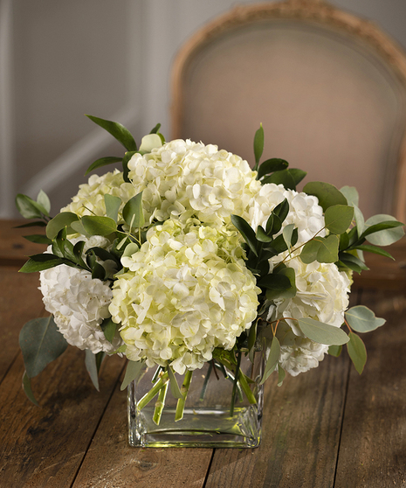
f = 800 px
[request] How wide does the centerpiece bouquet measure? Answer in a sentence.
[reply] In reality, the centerpiece bouquet is 334 mm wide.
[request] Judging by the image, how wide do you think the white hydrangea at pixel x=184, y=296 is? Answer in a sentence.
[reply] The width across the white hydrangea at pixel x=184, y=296 works out to 145 mm.
[request] Please report the distance between the lens and the clear glass vase at pixel x=201, y=410. Answer in a sentence.
[reply] Along the camera's viewing axis, the clear glass vase at pixel x=201, y=410 is 858 mm out.
[request] Determine the physical width of the green leaf at pixel x=40, y=344. Answer in a sentence.
[reply] Edge to edge, the green leaf at pixel x=40, y=344 spans 51 mm.
